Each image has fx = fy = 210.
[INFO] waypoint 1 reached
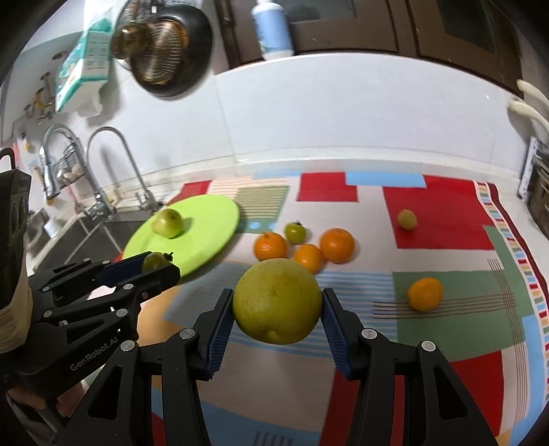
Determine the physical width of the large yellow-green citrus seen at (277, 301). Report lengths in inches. Around 1.8 inches.
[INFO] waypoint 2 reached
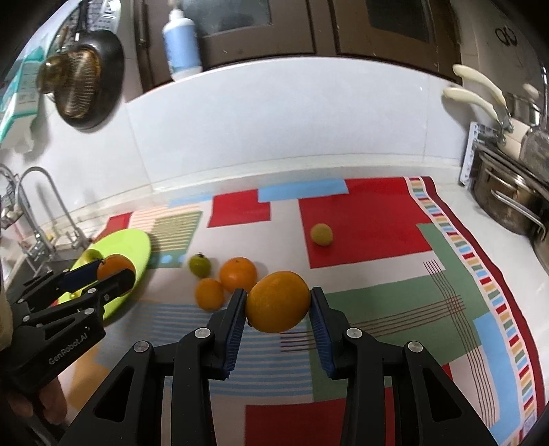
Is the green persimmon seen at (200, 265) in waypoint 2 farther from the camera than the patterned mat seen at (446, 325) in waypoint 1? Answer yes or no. Yes.
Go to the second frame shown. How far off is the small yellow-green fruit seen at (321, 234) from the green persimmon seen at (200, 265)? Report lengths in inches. Around 6.1 inches.
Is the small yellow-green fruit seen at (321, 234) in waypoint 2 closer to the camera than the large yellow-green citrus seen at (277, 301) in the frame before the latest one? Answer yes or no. No.
